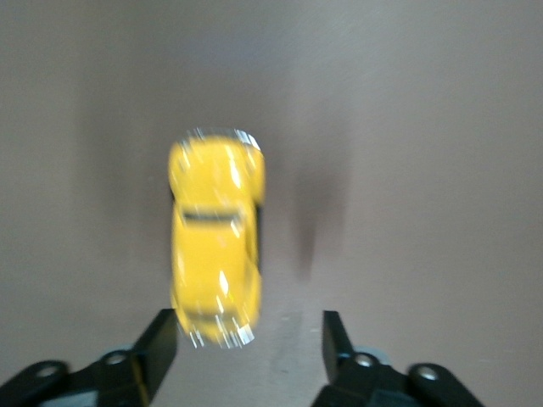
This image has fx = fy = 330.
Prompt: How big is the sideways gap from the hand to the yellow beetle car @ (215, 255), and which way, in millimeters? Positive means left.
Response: 13

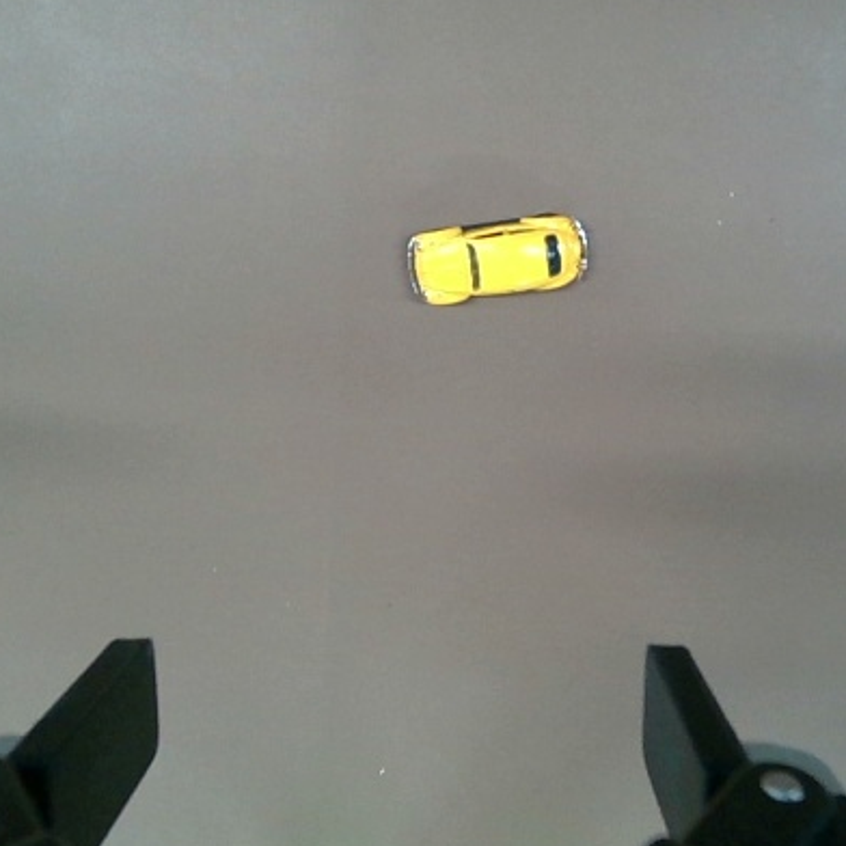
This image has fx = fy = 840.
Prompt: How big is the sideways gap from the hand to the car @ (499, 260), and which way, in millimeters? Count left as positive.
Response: -37

